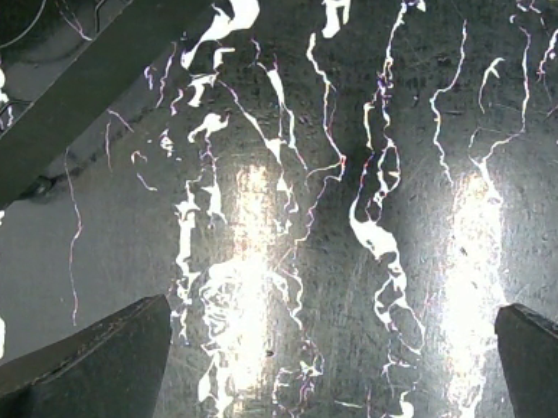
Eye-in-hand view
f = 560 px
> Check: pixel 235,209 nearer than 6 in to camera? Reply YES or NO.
NO
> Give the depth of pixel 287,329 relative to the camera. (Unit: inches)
approx. 12.0 in
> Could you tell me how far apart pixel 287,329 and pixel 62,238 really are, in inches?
approx. 5.2 in
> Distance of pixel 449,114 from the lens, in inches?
approx. 11.0 in
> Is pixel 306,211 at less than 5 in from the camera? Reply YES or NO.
NO
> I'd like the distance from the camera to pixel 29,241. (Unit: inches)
approx. 12.7 in
